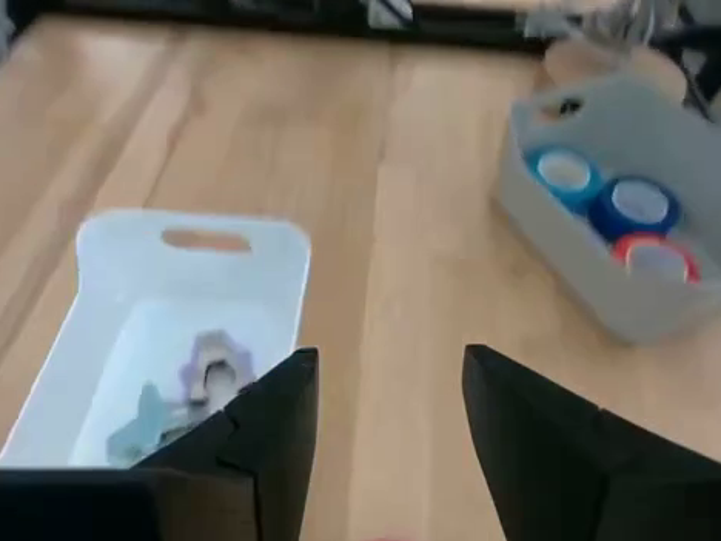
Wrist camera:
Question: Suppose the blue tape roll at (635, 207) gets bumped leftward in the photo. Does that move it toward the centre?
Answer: Yes

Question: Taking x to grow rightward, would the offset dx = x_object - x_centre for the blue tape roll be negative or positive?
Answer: Positive

